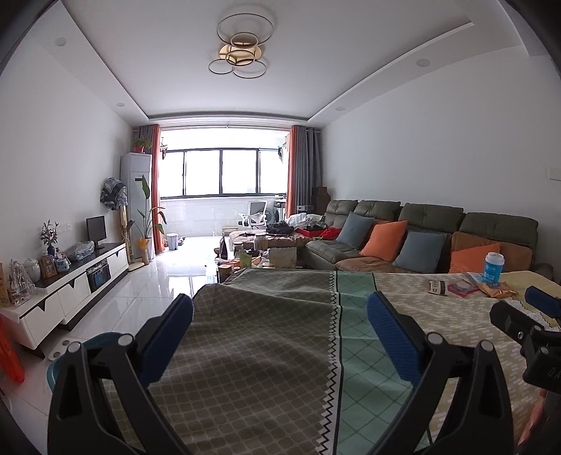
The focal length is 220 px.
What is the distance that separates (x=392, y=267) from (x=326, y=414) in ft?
5.29

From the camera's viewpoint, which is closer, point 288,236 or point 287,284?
point 287,284

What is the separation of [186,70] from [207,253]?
9.157 feet

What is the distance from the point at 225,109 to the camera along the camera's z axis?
2.96 metres

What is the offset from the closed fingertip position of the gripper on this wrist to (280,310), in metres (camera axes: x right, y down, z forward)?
(-0.002, 0.081, 0.178)

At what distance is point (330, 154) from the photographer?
11.833 feet

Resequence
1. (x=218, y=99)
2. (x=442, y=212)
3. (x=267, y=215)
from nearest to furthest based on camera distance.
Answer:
(x=442, y=212)
(x=218, y=99)
(x=267, y=215)

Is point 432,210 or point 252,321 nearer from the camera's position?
point 252,321

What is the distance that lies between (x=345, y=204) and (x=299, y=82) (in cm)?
174.5

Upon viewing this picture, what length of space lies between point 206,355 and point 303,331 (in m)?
0.13

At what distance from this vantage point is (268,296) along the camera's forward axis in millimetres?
325

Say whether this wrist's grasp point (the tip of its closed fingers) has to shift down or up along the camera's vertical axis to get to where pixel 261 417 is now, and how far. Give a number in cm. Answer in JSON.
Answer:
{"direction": "down", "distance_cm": 12.3}

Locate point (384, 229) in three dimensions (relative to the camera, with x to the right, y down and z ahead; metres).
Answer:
(0.948, -0.029, 1.834)

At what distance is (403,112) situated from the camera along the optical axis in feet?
6.23

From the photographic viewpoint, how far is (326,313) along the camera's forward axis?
305 millimetres

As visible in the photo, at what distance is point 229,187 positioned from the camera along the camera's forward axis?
4.93 meters

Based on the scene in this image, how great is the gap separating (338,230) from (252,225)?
1.97m

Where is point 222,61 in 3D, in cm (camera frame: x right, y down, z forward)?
(-60.4, -174.6, 161.8)

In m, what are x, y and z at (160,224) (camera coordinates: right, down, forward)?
(-1.979, -0.132, 3.140)

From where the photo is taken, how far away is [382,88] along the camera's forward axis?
200.3 cm

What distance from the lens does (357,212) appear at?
2495 millimetres

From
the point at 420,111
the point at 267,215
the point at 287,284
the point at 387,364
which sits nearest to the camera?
the point at 387,364

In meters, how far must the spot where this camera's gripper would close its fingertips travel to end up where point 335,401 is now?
0.13

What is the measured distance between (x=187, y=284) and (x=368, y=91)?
323.4cm

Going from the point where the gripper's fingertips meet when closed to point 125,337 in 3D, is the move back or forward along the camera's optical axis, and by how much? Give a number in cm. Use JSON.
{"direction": "back", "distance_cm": 7.2}

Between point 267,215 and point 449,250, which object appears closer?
point 449,250

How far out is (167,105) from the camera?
2483 millimetres
